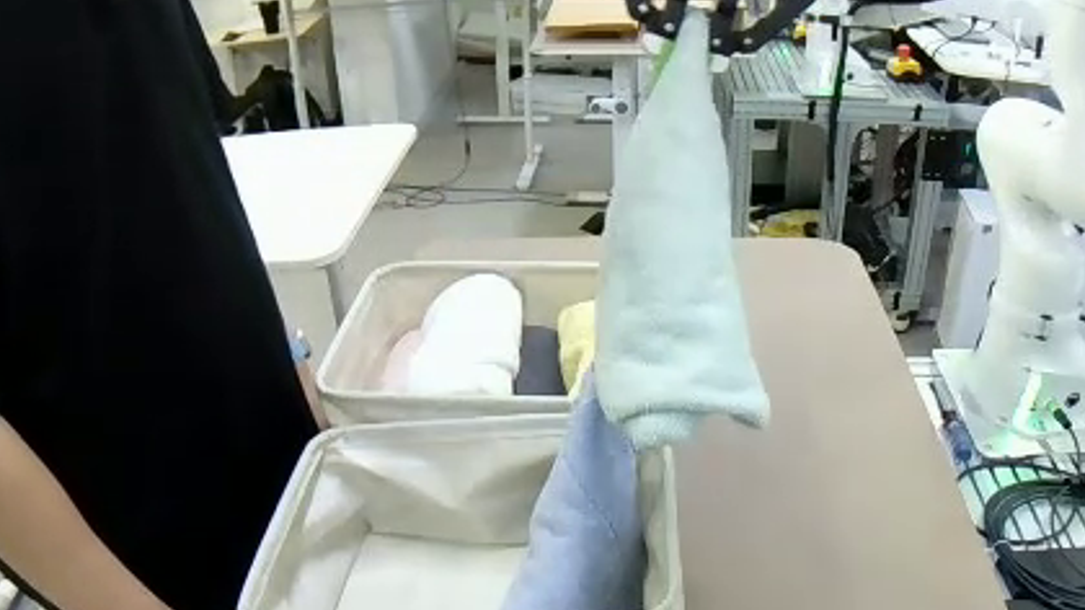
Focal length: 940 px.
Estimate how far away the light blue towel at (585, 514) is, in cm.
64.1
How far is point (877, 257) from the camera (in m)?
2.880
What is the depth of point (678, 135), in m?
0.499
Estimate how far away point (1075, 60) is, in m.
0.835
